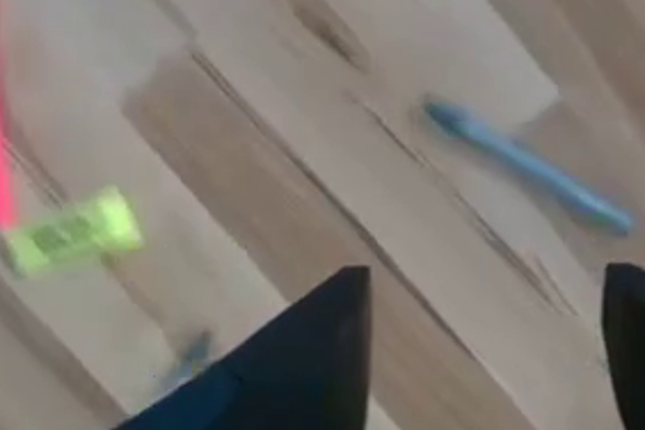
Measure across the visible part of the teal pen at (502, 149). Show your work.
Actual size: about 8.9 cm
Endpoints: (427, 103), (631, 228)
Apparent size = sqrt((631 - 427)^2 + (228 - 103)^2) = 239 px
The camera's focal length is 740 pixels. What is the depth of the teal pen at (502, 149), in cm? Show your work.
Depth = focal length * actual size / apparent size = 740 * 8.9 / 239 = 27.6 cm
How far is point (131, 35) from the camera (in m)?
0.274
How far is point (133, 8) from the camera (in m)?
0.271
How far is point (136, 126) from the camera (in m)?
0.281
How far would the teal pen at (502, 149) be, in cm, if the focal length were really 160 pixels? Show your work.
Depth = focal length * actual size / apparent size = 160 * 8.9 / 239 = 6.0 cm
